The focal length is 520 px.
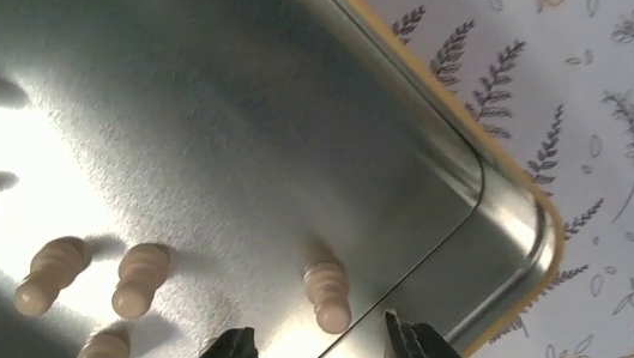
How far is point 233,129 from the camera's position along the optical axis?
168 mm

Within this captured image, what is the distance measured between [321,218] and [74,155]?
8.3cm

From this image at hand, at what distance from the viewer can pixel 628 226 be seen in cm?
20.0

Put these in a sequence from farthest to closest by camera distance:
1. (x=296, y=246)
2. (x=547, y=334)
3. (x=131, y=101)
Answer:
(x=547, y=334)
(x=296, y=246)
(x=131, y=101)

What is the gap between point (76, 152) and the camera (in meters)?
0.16

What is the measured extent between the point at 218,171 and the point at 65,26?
63 mm

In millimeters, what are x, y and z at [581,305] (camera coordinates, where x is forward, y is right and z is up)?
(209, 108, -52)

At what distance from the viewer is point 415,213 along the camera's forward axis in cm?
18.3

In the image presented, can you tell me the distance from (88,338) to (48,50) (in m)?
0.10

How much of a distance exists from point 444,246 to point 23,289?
0.14 metres

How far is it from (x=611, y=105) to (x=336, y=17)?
10.6 cm

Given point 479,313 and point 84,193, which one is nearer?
point 84,193

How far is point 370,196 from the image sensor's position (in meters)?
0.18

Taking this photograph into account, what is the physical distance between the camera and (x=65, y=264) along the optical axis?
0.543 feet

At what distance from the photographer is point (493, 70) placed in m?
0.18

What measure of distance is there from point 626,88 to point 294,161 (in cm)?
12.2

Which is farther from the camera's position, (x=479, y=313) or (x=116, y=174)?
(x=479, y=313)

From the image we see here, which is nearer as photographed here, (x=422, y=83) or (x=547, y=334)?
(x=422, y=83)

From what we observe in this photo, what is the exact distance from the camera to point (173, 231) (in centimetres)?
17.6

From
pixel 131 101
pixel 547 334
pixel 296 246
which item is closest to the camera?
pixel 131 101

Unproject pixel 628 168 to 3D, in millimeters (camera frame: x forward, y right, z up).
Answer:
(192, 118, 4)

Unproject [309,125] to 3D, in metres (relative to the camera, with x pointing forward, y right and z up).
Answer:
(0.170, -0.002, 0.018)

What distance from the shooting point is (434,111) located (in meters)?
0.17
